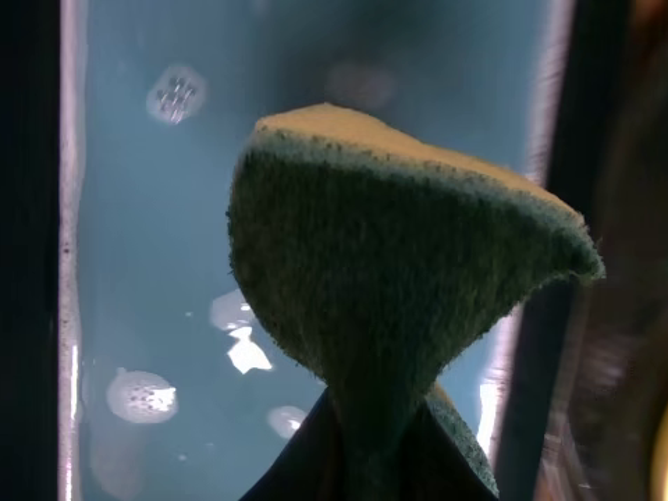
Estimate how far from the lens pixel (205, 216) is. About 17.9 centimetres from the camera.
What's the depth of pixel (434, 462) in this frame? 6.2 centimetres from the camera.
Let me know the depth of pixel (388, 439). About 7.6 centimetres.
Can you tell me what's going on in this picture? A dark gripper is pinching a yellow and green sponge above a shiny pale blue surface with whitish spots of glare on it.
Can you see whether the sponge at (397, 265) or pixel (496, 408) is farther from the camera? That's pixel (496, 408).
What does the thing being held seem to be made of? It seems to be made of soft yellow foam with a rough green scouring layer.
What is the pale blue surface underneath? the object held by the gripper
